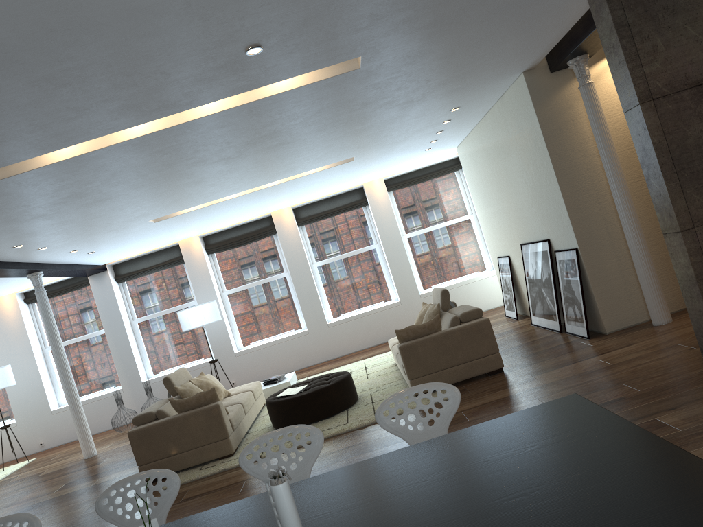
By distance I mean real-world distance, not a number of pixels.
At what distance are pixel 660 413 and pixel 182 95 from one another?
3.84 meters

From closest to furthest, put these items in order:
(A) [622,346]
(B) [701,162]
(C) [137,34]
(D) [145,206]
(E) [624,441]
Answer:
(E) [624,441] → (C) [137,34] → (B) [701,162] → (A) [622,346] → (D) [145,206]

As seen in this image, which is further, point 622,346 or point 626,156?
point 626,156

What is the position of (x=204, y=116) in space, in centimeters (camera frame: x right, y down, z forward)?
(-117, -116, 482)

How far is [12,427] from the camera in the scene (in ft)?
37.7

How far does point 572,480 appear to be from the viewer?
67.1 inches

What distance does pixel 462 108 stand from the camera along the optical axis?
7.55 m

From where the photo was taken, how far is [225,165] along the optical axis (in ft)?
21.8

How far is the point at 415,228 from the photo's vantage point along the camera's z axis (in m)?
12.0

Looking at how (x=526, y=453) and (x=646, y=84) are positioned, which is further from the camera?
(x=646, y=84)

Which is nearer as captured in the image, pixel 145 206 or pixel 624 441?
pixel 624 441

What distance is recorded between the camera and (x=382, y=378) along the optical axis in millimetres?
8012

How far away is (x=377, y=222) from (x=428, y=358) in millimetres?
5555

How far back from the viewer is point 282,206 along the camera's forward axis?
436 inches

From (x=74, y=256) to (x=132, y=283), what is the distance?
2.47m

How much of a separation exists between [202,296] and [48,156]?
22.7 feet

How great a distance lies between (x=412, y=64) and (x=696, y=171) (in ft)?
7.78

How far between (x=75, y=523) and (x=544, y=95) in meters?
6.41

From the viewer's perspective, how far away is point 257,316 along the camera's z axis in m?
11.9

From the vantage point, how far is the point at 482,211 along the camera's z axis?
1024 centimetres

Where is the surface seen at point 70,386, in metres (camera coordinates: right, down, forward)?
(-4.22, 1.85, 9.14)

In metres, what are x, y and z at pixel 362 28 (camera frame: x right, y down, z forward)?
(0.07, -1.56, 4.04)

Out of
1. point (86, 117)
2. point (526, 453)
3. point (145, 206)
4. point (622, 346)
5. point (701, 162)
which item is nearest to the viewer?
point (526, 453)
